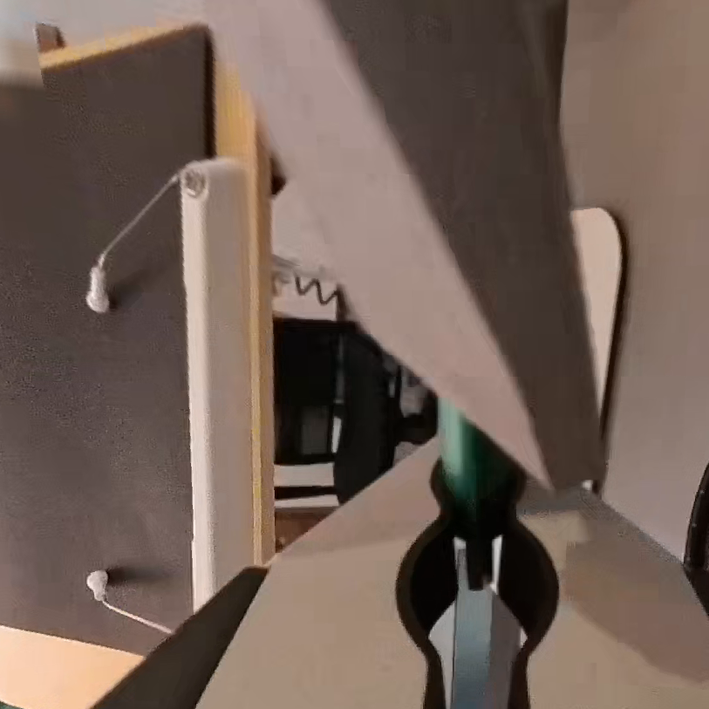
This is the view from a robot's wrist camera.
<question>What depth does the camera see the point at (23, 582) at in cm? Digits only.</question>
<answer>41.0</answer>
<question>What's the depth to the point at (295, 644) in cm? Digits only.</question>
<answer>8.0</answer>
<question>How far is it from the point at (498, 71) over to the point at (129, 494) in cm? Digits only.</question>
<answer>35.5</answer>
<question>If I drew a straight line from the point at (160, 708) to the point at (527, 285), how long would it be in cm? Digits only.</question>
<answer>5.9</answer>
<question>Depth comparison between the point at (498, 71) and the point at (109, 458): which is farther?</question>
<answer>point at (109, 458)</answer>
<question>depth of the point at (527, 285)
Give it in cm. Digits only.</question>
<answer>4.8</answer>
